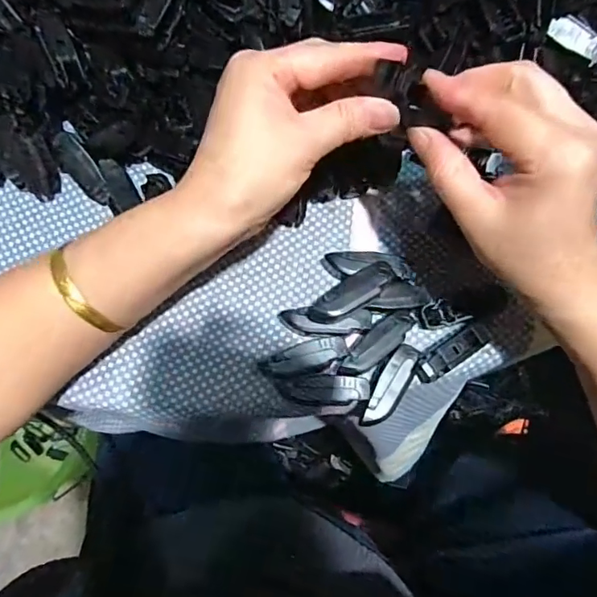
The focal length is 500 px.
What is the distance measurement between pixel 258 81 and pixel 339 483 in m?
0.735

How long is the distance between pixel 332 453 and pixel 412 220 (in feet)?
1.940

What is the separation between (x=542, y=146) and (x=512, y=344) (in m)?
0.152

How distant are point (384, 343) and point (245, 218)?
0.413ft

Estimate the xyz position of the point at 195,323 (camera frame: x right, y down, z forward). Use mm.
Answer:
(-66, 16, 320)

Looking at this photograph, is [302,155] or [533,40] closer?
[302,155]

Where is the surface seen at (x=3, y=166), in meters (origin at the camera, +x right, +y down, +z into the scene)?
(-0.195, -0.087, 0.330)

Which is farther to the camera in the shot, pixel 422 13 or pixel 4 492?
pixel 4 492

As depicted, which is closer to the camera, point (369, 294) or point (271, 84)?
point (271, 84)

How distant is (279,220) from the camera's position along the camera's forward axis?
0.337 m

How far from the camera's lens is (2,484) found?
2.440 ft

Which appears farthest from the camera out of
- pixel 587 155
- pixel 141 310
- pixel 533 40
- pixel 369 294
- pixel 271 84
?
pixel 533 40

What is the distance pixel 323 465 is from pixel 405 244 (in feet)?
1.946

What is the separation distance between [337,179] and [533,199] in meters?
0.154

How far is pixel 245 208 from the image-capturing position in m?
0.226

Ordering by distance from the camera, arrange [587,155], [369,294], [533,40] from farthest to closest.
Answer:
[533,40] → [369,294] → [587,155]

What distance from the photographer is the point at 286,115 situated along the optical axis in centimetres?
22.5

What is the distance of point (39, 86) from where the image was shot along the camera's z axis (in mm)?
320

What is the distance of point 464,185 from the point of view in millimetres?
235

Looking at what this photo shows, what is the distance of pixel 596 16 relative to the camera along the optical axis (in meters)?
0.334

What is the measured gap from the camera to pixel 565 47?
33.6 cm

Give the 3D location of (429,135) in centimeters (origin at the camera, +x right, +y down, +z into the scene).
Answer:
(6.4, -7.9, 24.3)

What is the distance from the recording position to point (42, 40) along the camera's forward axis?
0.309 m
